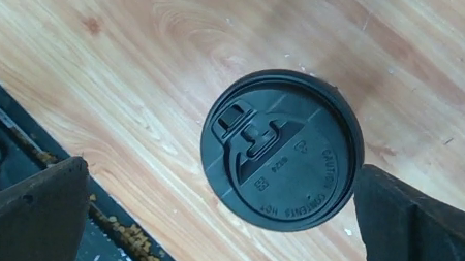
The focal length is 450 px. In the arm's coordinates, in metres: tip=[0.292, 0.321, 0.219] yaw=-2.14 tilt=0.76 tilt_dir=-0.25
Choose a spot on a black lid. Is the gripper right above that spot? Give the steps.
Black lid: at (280, 138)
Where the gripper would land: (277, 123)
Gap right in the image: about 0.002 m
Gap up in the image: about -0.008 m
Image right, in the arm's axes = (cos(yaw), sin(yaw)) = (cos(-2.14), sin(-2.14)) = (-0.539, -0.842)
Image up, in the arm's axes = (-sin(yaw), cos(yaw)) = (0.842, -0.539)
Move = gap right * image right + gap up * image up = 0.002 * (-0.539, -0.842) + (-0.008) * (0.842, -0.539) = (-0.008, 0.003) m
Target = tip + move = (0.292, 0.321) + (-0.008, 0.003) = (0.284, 0.324) m
Length of the move = sqrt((-0.008)^2 + 0.003^2) = 0.009 m
Lined up (within 0.02 m)? 0.009 < 0.02, so yes
